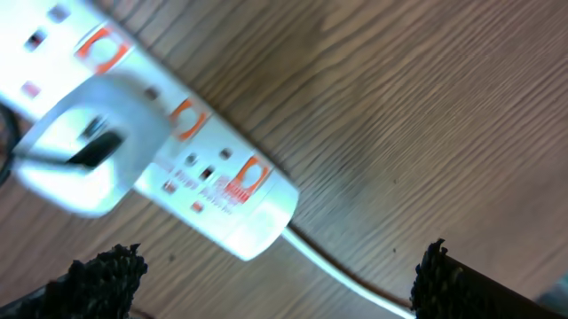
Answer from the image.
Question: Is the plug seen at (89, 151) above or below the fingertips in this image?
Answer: above

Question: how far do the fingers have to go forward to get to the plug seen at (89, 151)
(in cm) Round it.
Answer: 4 cm

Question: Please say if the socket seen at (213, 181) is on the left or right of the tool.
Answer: left

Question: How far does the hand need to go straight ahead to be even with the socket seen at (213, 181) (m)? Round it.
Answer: 0.09 m

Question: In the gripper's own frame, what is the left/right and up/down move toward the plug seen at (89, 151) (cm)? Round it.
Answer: 9 cm to the left, then 2 cm up

